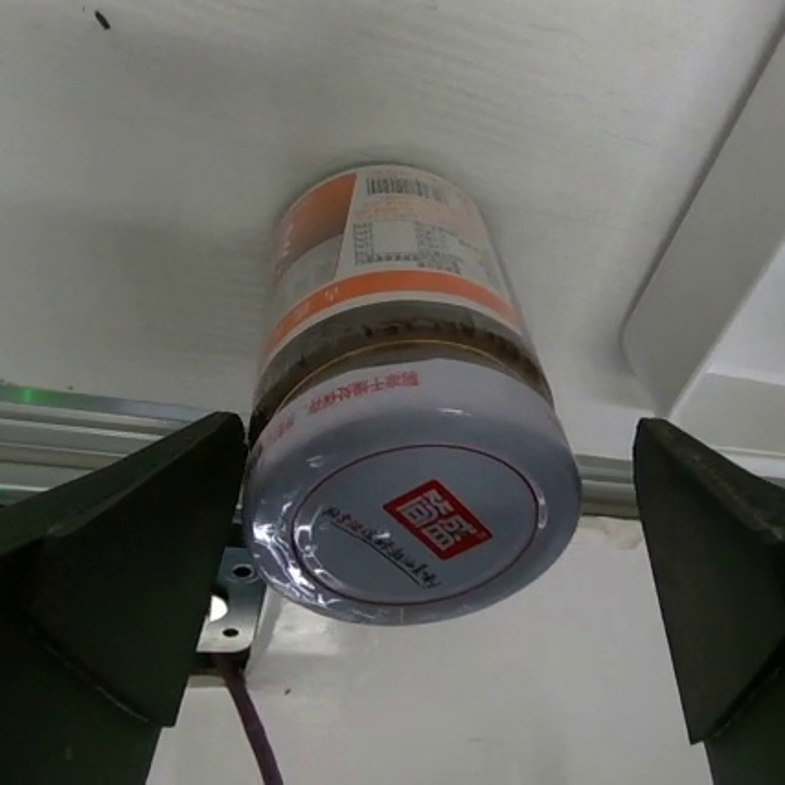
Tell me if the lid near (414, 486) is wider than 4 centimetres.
yes
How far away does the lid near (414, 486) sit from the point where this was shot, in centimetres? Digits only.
12.1
